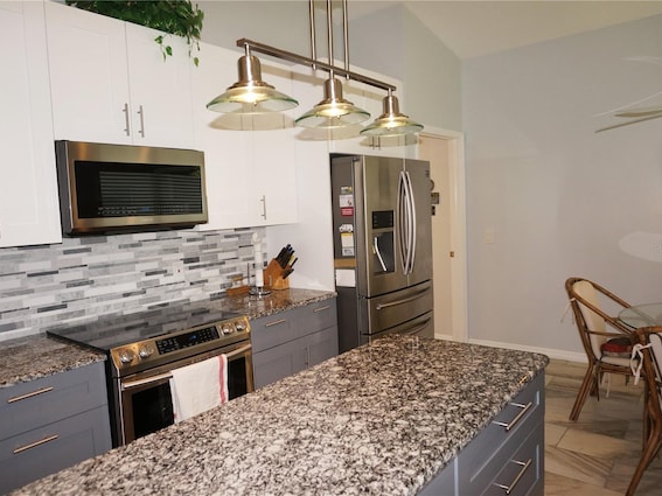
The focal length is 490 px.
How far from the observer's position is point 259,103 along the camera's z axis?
1.51 m

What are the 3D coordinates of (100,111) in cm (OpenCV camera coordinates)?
(-109, -64, 232)

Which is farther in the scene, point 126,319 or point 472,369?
point 126,319

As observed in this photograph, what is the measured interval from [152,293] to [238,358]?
73 cm

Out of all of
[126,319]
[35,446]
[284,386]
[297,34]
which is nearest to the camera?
[284,386]

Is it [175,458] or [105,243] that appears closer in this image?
[175,458]

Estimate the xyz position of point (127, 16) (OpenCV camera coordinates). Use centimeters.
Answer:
(-100, -114, 242)

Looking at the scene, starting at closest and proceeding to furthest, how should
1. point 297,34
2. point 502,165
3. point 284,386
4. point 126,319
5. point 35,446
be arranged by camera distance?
point 284,386, point 35,446, point 126,319, point 297,34, point 502,165

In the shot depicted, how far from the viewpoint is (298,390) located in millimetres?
1504

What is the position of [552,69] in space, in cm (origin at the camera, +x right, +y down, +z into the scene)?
(188, -151, 423)

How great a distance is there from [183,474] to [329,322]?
2.17 metres

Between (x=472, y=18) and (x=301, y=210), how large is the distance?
2086 millimetres

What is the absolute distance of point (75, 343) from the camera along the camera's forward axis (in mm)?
2197

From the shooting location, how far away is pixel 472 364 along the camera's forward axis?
1670mm

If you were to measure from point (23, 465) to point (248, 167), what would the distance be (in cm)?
192

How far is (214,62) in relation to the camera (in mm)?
2824

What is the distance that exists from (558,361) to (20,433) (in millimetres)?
4069

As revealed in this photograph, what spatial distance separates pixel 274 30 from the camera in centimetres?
359

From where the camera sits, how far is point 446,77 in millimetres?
4414

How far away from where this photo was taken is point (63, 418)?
6.28 ft

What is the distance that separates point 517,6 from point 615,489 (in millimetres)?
3216

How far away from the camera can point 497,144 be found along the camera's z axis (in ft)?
14.9

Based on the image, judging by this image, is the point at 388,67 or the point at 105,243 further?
the point at 388,67
